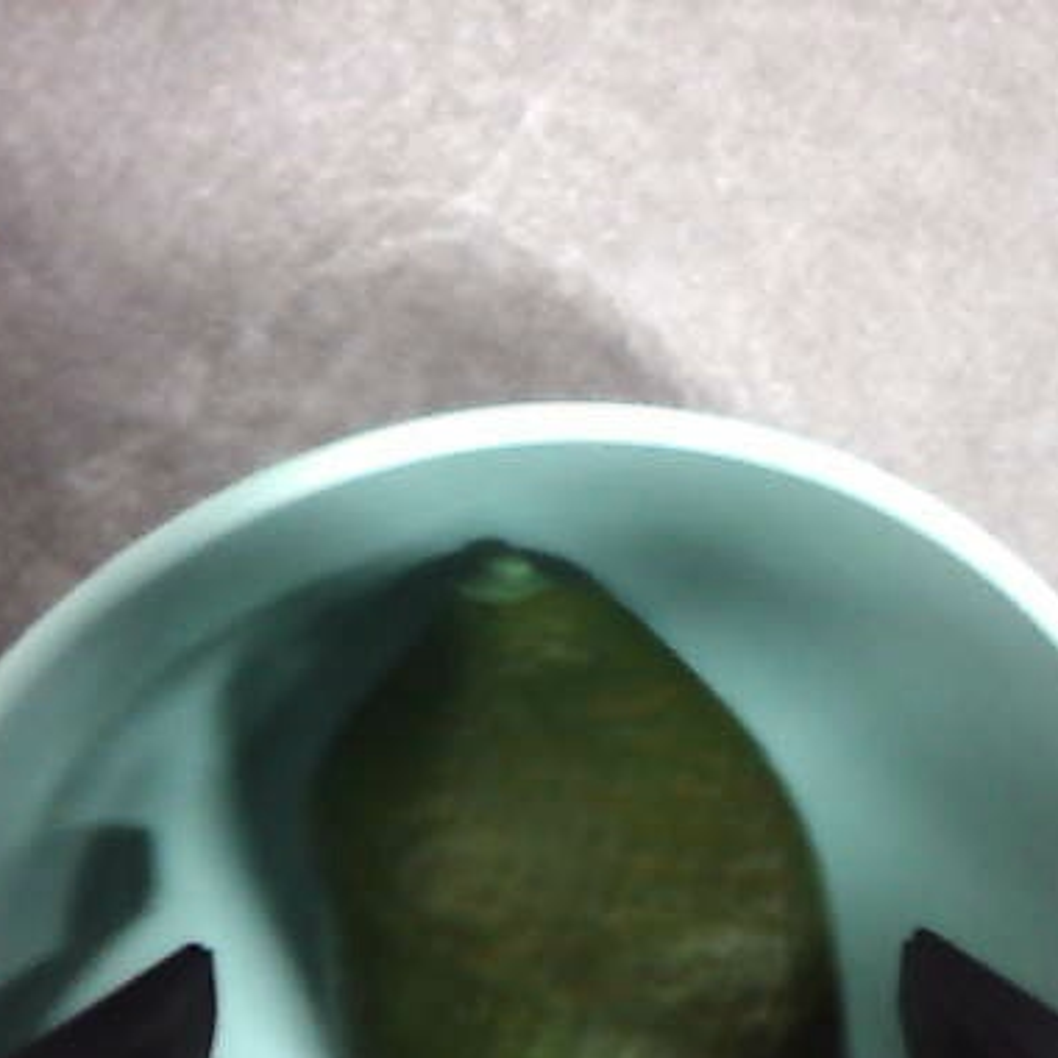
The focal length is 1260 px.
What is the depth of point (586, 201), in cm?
15.8
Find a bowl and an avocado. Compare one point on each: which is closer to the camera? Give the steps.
Bowl: pixel (961, 755), depth ≈ 13.2 cm
Avocado: pixel (586, 950), depth ≈ 10.5 cm
Comparison: 10.5 < 13.2
Closer to the camera: avocado
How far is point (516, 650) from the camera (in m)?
0.119
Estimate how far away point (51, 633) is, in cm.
9.7
